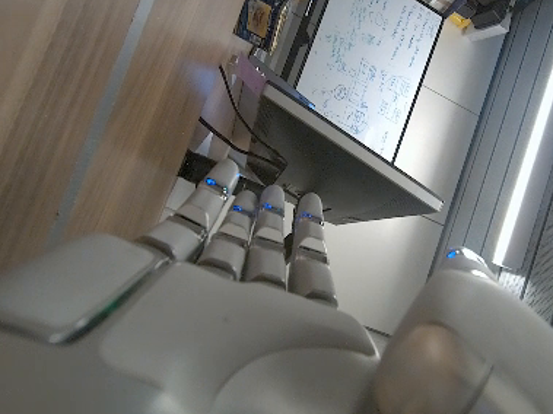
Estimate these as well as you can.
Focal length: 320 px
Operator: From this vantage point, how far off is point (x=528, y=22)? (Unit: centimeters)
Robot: Around 219.2cm
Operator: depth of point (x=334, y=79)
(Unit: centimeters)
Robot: Around 202.0cm
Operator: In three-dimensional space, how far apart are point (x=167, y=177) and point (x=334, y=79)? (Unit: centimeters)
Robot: Around 178.9cm
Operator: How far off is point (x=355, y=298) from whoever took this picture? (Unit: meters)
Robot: Around 2.395m
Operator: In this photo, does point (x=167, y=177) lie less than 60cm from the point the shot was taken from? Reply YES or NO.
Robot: YES
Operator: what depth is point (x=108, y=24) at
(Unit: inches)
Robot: Around 8.9in
